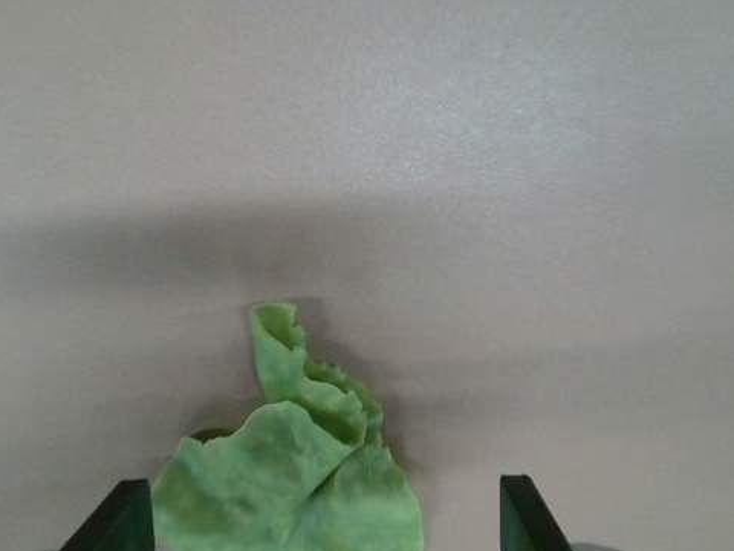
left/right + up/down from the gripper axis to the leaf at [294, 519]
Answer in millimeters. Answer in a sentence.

Go 16 mm left and 43 mm down.

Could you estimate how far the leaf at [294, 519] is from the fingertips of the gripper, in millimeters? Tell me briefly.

Close to 74 mm.

